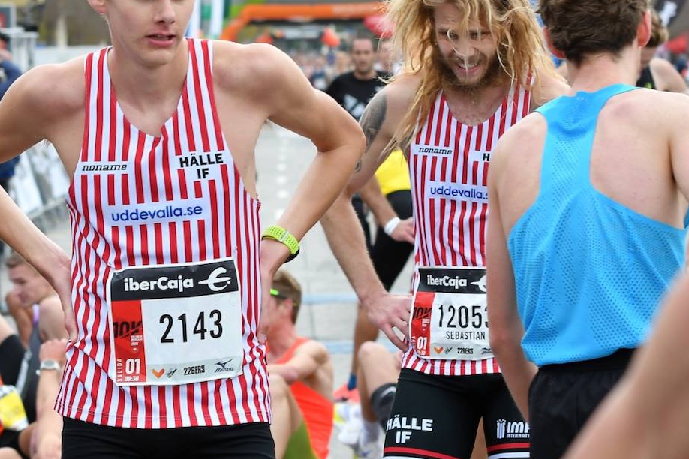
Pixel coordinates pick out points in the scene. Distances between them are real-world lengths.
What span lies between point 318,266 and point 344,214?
33.5ft

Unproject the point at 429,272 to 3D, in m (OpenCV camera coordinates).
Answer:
(0.24, 0.12, 4.05)

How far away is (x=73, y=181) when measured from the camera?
10.2ft

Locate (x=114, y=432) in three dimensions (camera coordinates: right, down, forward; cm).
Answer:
(-49, 43, 302)

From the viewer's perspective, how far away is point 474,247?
157 inches

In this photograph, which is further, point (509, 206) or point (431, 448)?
point (431, 448)

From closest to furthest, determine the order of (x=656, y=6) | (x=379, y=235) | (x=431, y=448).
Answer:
(x=431, y=448), (x=379, y=235), (x=656, y=6)

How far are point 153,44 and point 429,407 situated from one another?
138 cm

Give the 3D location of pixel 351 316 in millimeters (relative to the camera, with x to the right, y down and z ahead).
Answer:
(55, 688, 11189)

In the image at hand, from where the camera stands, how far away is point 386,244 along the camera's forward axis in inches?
319

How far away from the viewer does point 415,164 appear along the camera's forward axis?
13.4 ft

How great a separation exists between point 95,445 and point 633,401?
1.98 m

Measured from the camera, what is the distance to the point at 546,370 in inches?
123

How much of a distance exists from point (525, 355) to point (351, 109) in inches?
306

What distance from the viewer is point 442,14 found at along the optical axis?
4.00 m

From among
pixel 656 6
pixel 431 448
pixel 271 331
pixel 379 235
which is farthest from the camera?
pixel 656 6

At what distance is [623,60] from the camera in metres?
3.12

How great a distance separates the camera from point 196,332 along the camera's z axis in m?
3.07

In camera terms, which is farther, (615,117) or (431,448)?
(431,448)

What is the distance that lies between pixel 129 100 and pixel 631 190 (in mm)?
1104

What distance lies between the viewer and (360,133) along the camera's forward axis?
3.48 meters

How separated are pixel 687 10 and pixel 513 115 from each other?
62.1 m

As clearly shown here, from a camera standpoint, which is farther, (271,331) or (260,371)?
(271,331)
